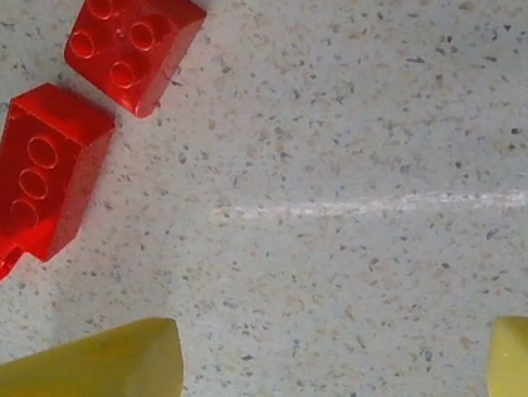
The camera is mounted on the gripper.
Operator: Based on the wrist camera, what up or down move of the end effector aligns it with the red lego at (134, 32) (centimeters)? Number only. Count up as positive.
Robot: 1.9
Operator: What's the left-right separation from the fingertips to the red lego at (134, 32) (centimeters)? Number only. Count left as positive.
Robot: 6.0
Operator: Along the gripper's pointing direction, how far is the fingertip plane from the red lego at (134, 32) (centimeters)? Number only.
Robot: 10.6
